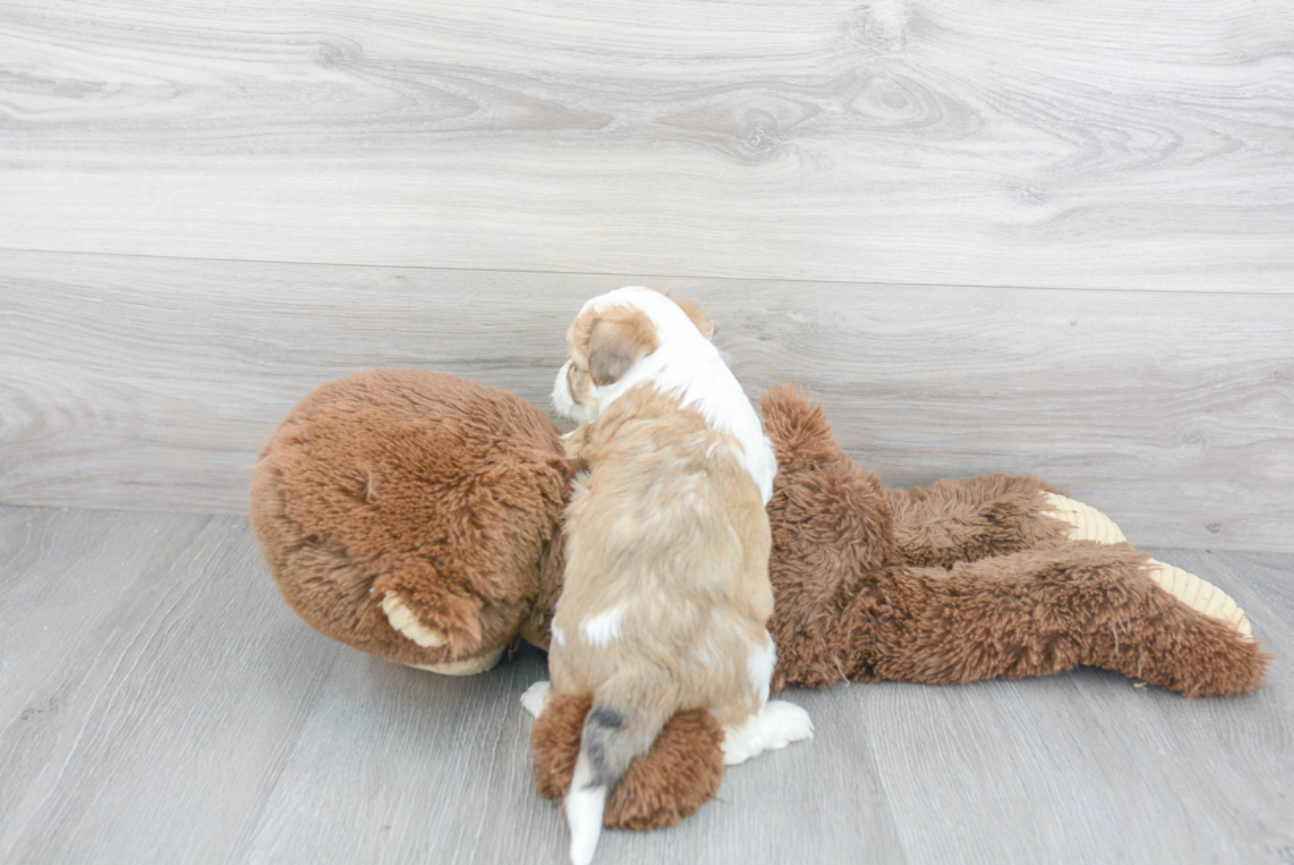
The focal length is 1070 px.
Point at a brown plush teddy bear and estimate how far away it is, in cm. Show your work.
Location: (845, 568)
Endpoints: (251, 513), (1265, 655)
Size in pixels = √((1265 - 251)² + (655 - 513)²) = 1024 px
Actual size ≈ 56.0 cm
Depth = focal length × actual size / size in pixels = 1070 × 56.0 / 1024 = 58.5 cm
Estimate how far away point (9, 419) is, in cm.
72.3
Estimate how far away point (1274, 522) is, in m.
0.742
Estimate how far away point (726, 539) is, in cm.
51.7
